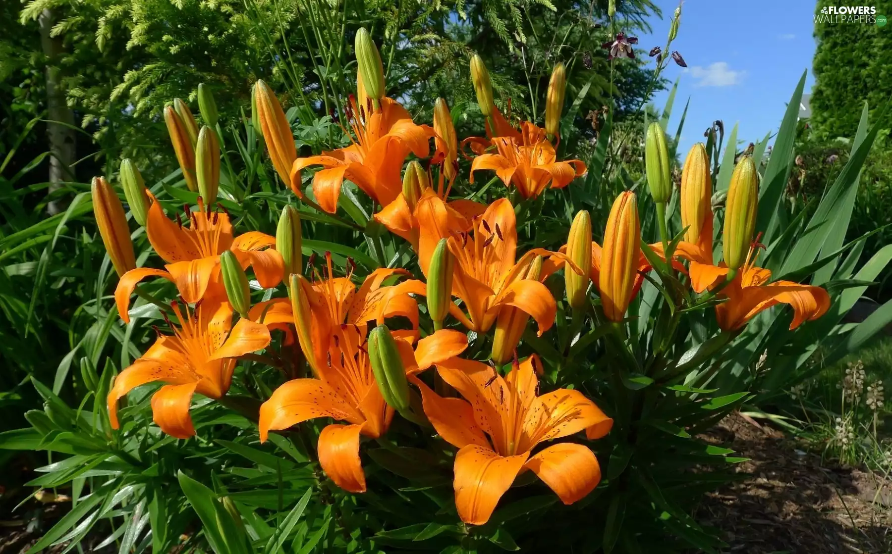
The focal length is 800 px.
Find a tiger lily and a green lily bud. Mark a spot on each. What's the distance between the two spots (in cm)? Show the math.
Tiger lily: at (345, 401), depth ≈ 52.2 cm
Green lily bud: at (740, 213), depth ≈ 52.4 cm
Difference in the image plane ≈ 28.5 cm
Depth difference = 52.4 − 52.2 = 0.2 cm
Straight-line distance = √(difference in the image plane² + depth difference²) = √(28.5² + 0.2²) = 28.5 cm
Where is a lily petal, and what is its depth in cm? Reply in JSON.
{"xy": [482, 481], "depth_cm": 45.6}
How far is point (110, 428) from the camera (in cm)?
67.0
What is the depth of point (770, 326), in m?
0.759
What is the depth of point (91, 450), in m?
0.651
